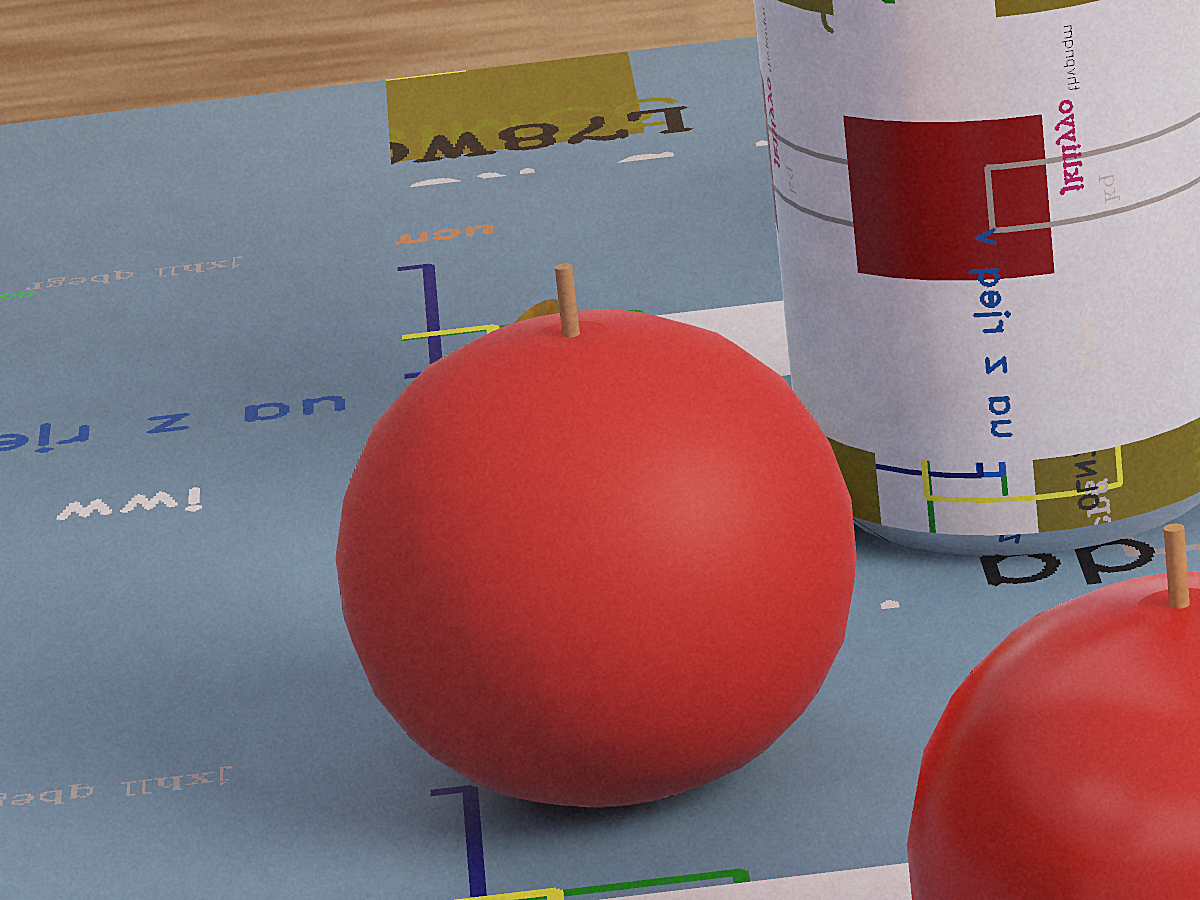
<question>What's the distance to point (719, 50) from the camera position? Use cm.</question>
<answer>113.1 cm</answer>
<question>Not the pixel distance, the real one: how far is point (274, 574) from point (845, 184)? Use cm.</question>
<answer>11.8 cm</answer>
<question>what is distance of point (457, 389) to the camera
Use cm.</question>
<answer>76.8 cm</answer>
<question>What's the camera's distance to point (884, 887)? Use cm.</question>
<answer>75.4 cm</answer>
<question>From where this photo was taken, how far away is point (892, 7)? Use cm.</question>
<answer>82.6 cm</answer>
<question>Tell me the distance from the viewpoint to point (274, 574). Use cm.</question>
<answer>88.6 cm</answer>
